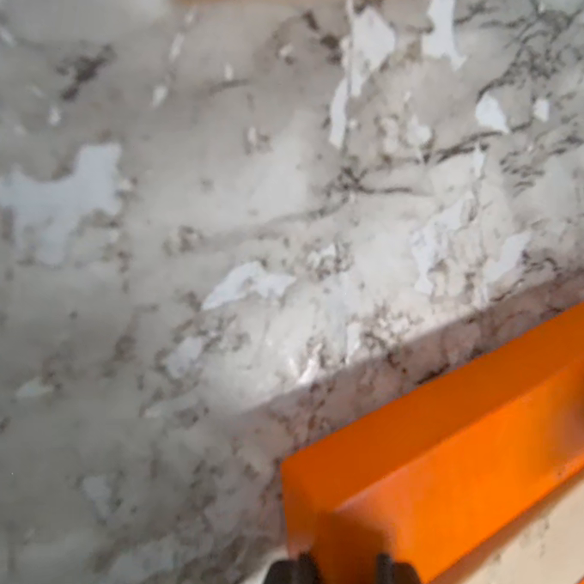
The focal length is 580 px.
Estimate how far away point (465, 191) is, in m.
0.108
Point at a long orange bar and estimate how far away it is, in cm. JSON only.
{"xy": [426, 473], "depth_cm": 9.7}
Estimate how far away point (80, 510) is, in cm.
8.2
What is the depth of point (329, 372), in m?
0.100
